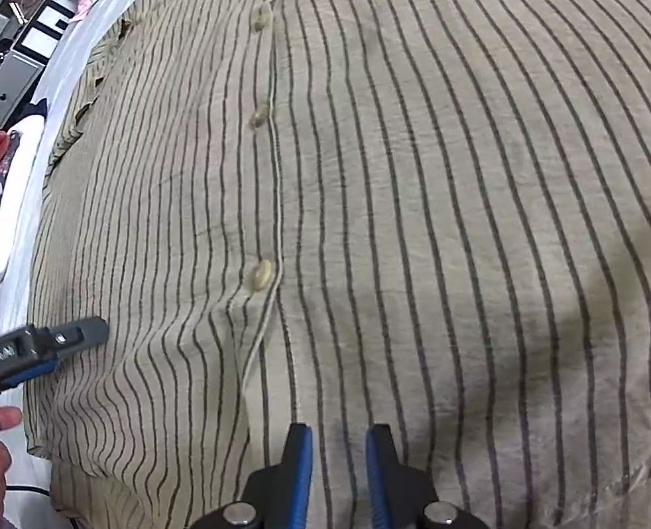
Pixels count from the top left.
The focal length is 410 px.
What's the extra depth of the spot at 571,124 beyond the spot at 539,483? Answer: Roughly 26 mm farther from the camera.
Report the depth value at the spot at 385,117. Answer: I'd estimate 166 mm.
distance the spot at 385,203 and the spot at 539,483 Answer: About 112 mm.
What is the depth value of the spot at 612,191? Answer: 111 mm.
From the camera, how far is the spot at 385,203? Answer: Roughly 154 mm.
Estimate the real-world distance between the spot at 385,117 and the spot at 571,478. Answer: That's roughly 152 mm.
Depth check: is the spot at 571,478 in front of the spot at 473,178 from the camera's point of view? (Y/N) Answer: Y
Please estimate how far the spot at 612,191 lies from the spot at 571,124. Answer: They're about 30 mm apart.
